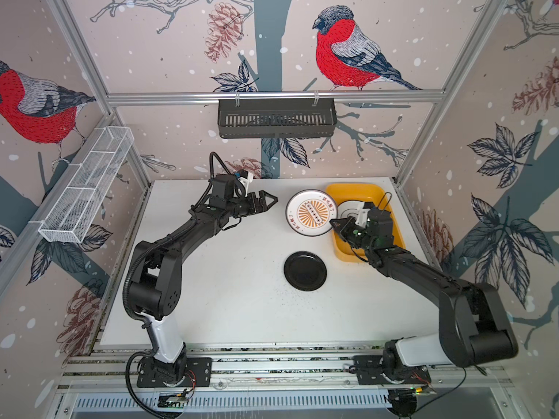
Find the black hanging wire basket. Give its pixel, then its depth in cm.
(242, 118), 107.8 cm
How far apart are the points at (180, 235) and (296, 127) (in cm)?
69.8
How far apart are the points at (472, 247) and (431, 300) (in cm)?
45.7
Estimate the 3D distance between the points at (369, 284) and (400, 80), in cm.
71.3
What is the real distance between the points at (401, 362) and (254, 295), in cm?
44.5
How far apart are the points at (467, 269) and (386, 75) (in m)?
0.701
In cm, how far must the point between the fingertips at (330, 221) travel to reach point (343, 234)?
10.5
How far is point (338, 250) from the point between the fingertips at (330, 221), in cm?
10.7
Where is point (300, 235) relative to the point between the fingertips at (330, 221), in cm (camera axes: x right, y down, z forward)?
-10.2, 4.6, -0.8
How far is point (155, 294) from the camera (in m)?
0.496
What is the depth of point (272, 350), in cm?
80.3
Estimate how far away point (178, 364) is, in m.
0.651
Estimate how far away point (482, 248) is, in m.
0.797
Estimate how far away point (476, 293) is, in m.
0.479
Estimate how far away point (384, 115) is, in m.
1.025
